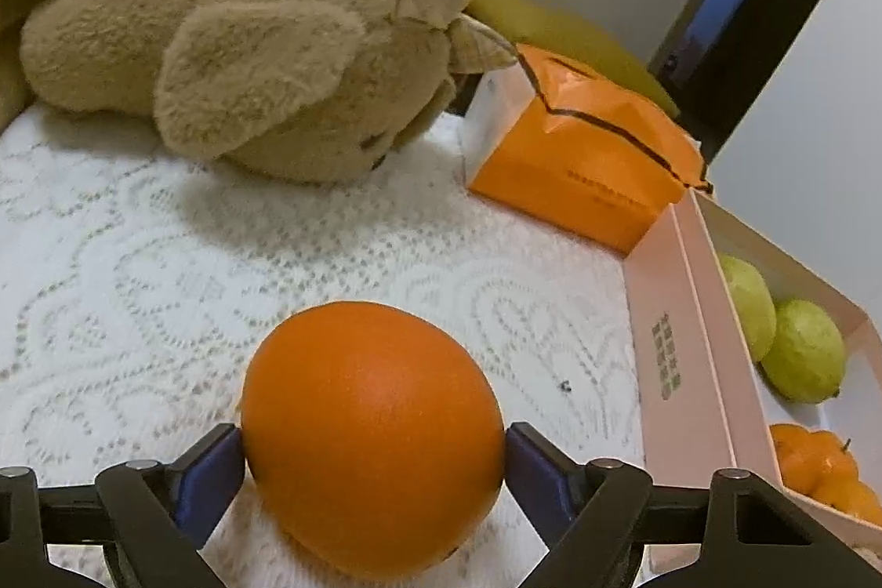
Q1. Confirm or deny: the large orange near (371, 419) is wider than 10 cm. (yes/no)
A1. no

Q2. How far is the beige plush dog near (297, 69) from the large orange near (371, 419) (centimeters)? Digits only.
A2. 13.2

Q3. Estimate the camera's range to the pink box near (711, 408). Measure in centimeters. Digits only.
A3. 20.1

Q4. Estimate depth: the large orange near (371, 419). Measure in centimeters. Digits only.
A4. 12.0

